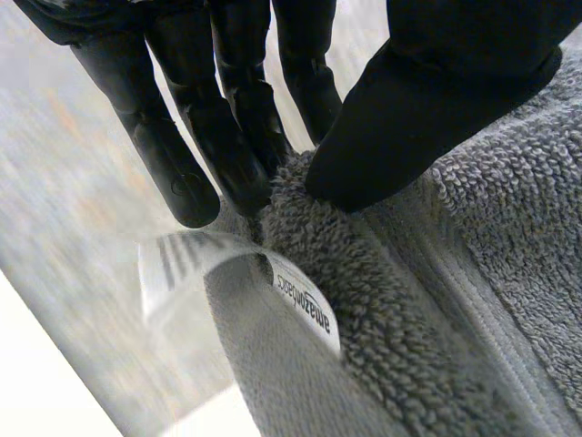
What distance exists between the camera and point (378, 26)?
0.72m

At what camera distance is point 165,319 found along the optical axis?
0.67 meters

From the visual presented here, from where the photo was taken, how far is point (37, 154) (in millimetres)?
607

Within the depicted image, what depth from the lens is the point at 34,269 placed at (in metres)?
0.62

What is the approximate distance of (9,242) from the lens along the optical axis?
0.61 meters

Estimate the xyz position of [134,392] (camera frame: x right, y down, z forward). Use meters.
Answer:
(-0.296, 0.322, 0.665)

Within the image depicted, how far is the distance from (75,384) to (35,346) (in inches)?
3.83

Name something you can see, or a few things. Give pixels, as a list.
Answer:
- towel (455, 274)
- white sewn-in label (305, 301)

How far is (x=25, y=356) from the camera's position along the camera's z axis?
0.54m

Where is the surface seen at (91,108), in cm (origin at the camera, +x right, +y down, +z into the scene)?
(-35.1, -19.7, 62.0)

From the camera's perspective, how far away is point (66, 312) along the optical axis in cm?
63.3

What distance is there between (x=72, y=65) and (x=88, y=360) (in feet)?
1.72

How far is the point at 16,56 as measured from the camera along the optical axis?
58.9 centimetres

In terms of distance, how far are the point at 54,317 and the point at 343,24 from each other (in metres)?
0.78

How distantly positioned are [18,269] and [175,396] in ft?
1.19
